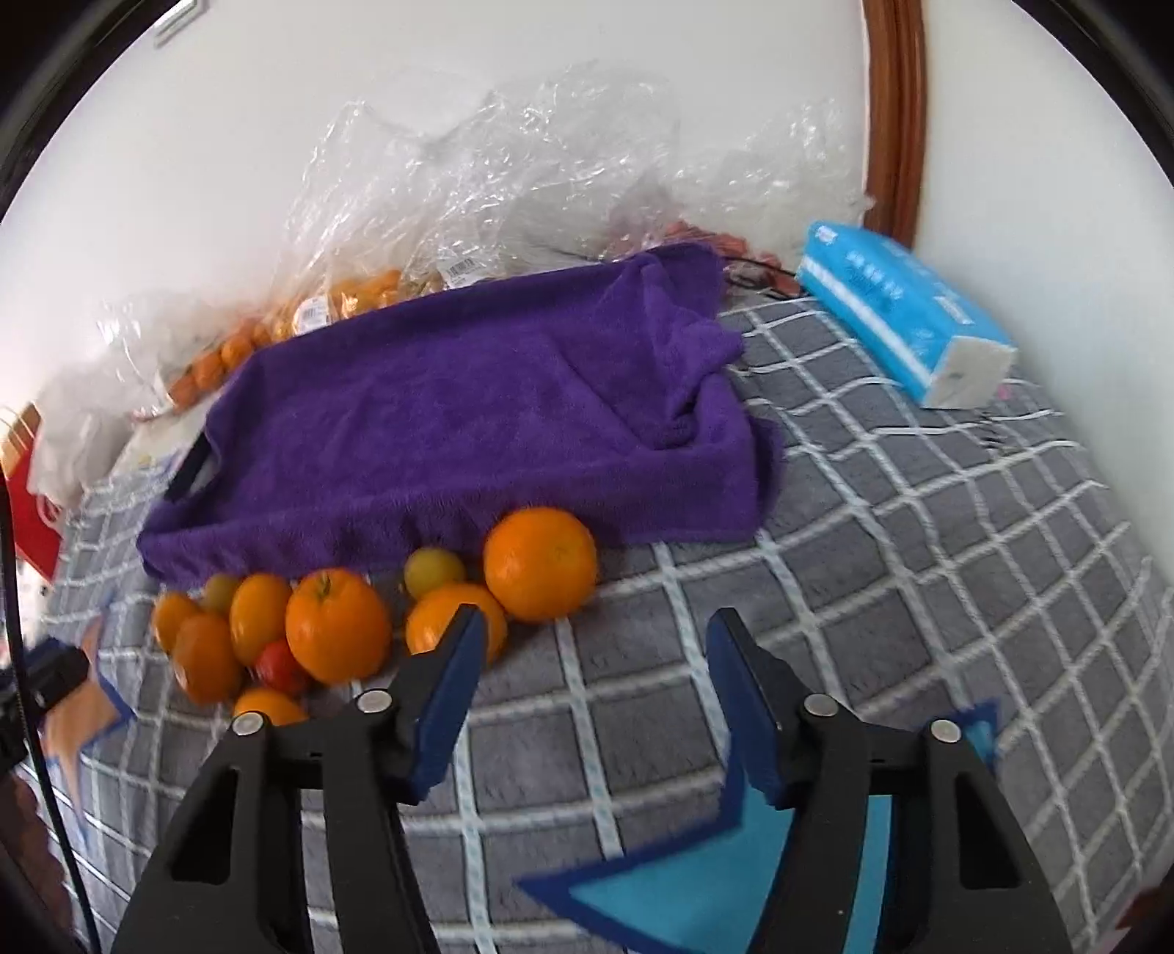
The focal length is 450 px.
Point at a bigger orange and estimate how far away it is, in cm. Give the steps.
Pixel: (540, 555)
Edges: (484, 571), (597, 557)
Size in the image = √((597 - 484)² + (571 - 557)²) = 114 px
Actual size ≈ 3.8 cm
Distance from the camera = focal length · actual size / size in the image = 450 · 3.8 / 114 = 15.0 cm
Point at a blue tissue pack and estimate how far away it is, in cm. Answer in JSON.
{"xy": [931, 339], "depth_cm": 18.4}
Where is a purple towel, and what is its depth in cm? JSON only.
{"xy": [381, 435], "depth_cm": 23.6}
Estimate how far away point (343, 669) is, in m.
0.132
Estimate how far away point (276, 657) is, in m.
0.133
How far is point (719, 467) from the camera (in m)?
0.158
